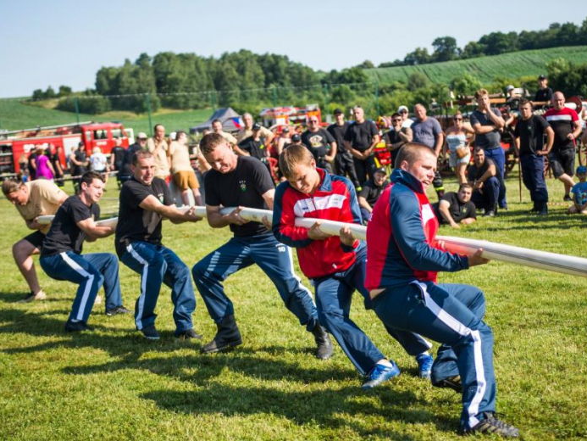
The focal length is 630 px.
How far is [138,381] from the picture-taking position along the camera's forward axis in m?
5.47

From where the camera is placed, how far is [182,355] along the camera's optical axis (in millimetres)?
6094

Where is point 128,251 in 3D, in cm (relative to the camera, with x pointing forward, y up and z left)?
(674, -33, 176)

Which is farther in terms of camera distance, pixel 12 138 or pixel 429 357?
pixel 12 138

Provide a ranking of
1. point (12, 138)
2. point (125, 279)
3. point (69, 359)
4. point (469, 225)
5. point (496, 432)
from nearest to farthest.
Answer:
point (496, 432)
point (69, 359)
point (125, 279)
point (469, 225)
point (12, 138)

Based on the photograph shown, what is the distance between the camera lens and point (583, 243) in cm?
909

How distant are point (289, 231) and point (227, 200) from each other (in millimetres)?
1322

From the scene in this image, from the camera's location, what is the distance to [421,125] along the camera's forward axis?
1362 centimetres

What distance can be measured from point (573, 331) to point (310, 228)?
8.51ft

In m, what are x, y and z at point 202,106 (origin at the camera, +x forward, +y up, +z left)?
(51.57, 9.28, 7.46)

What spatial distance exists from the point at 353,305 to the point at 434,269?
3446 mm

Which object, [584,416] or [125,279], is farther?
[125,279]

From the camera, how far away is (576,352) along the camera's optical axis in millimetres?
5040

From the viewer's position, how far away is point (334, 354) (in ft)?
18.8

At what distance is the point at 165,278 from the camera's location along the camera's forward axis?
692 cm

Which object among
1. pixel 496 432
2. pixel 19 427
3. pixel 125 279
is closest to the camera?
pixel 496 432

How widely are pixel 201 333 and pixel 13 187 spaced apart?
3.36 meters

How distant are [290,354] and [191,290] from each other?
1516mm

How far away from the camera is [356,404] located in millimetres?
4527

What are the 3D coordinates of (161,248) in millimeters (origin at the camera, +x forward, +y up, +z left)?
(6958, -303, 1454)

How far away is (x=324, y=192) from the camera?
5006 mm

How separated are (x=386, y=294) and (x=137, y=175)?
376 cm

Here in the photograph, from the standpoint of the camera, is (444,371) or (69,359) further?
(69,359)
